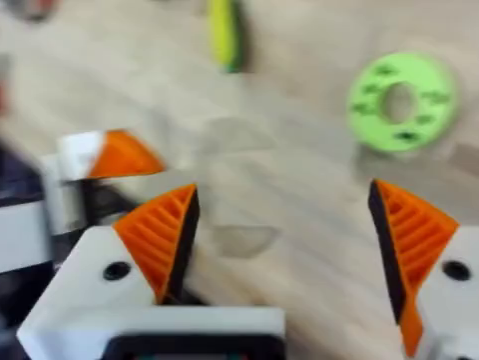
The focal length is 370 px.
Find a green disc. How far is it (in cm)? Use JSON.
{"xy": [413, 70], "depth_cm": 32.0}
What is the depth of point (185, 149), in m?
0.499
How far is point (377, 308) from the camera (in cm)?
39.7
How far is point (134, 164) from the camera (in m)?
0.294
